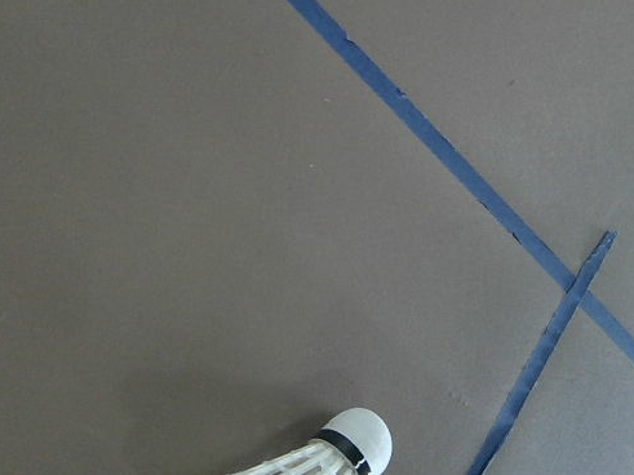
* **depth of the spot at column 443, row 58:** 27.4 cm
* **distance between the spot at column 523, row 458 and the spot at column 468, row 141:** 15.2 cm
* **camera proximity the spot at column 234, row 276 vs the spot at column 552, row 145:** The spot at column 234, row 276
